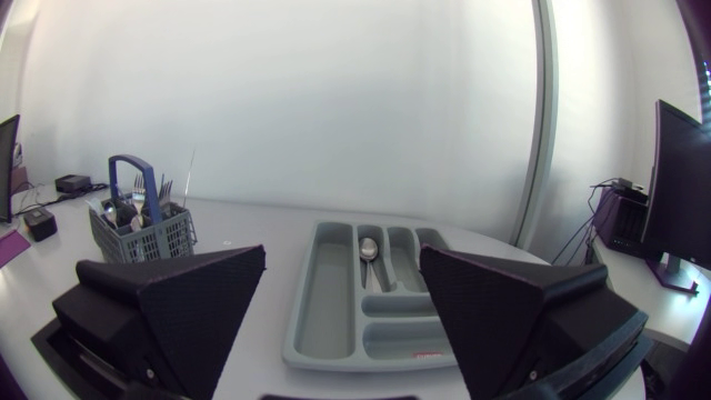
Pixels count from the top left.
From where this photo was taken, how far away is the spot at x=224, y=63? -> 67.4 centimeters, roughly.
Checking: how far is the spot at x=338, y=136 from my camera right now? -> It's roughly 74.8 centimeters from the lens.
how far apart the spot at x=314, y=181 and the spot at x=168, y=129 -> It's about 56.5 centimeters.
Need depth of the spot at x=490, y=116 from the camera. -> Looks like 74.0 centimeters.
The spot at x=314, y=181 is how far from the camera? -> I'd say 78.0 centimeters.
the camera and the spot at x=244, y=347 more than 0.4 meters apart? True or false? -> false
